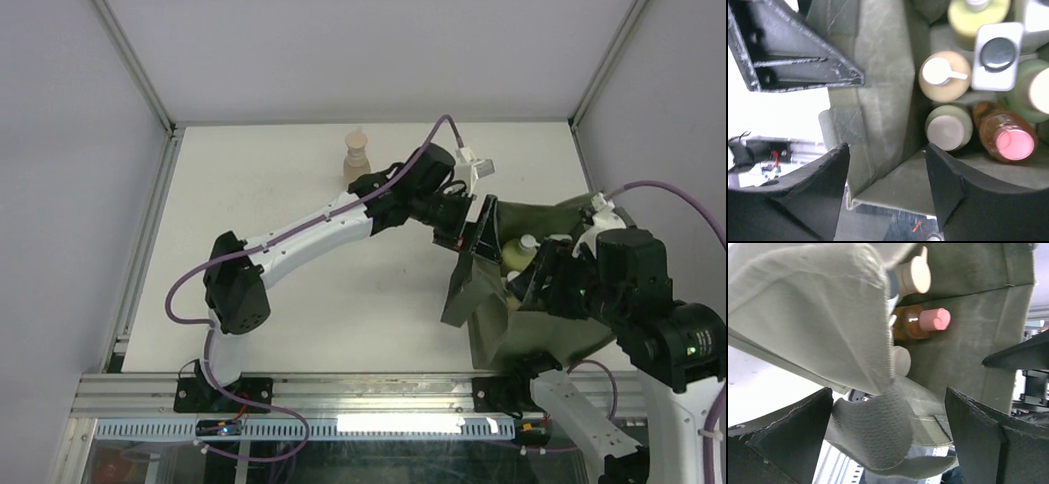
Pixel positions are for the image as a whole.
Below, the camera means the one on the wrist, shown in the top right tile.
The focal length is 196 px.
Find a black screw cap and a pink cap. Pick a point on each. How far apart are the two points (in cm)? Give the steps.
Black screw cap: pixel (998, 55), depth: about 20.0 cm
Pink cap: pixel (1006, 135), depth: about 19.1 cm
Difference across the image: about 8.2 cm
Depth difference = 20.0 - 19.1 = 0.9 cm
Straight-line distance = sqrt(difference across the image^2 + depth difference^2) = sqrt(8.2^2 + 0.9^2) = 8.2 cm
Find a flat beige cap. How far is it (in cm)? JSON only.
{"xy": [949, 128], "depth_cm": 24.9}
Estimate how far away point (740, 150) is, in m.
0.52
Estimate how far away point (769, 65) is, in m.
0.14
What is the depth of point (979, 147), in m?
0.29
